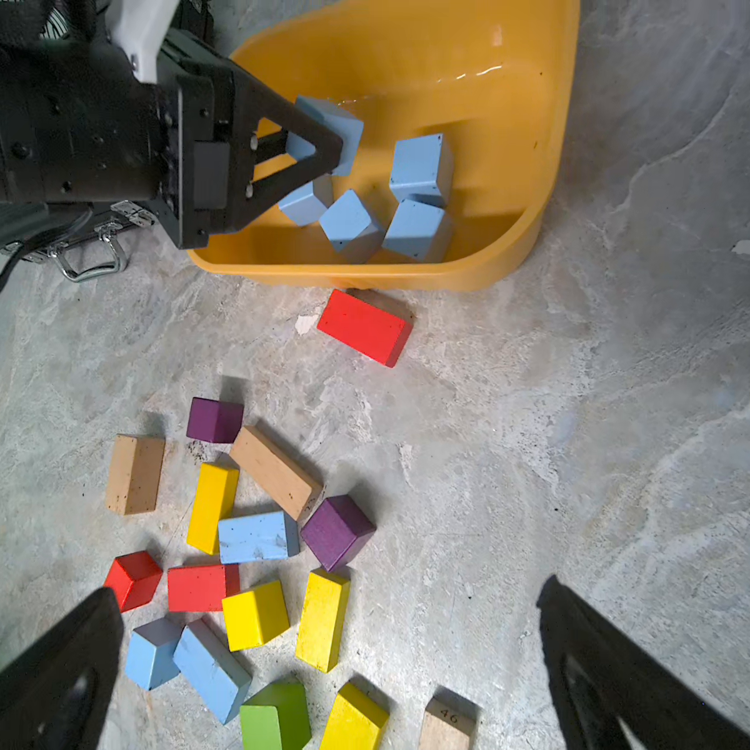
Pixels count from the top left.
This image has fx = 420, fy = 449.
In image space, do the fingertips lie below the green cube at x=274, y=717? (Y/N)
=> N.
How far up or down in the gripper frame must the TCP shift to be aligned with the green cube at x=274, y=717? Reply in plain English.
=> According to the wrist camera, the green cube at x=274, y=717 sits relative to the claw's center line at 7.9 in down.
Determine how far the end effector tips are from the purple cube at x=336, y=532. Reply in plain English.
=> The distance from the fingertips to the purple cube at x=336, y=532 is 6.3 in.
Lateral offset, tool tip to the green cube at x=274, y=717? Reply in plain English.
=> The lateral shift required before the jaws line up with the green cube at x=274, y=717 is 1.1 in left.
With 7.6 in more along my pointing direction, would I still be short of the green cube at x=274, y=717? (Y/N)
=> N
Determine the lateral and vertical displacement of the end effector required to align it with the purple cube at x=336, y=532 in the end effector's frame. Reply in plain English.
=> The sideways and vertical offset from the gripper's axis to the purple cube at x=336, y=532 is 0.3 in right and 4.1 in down.
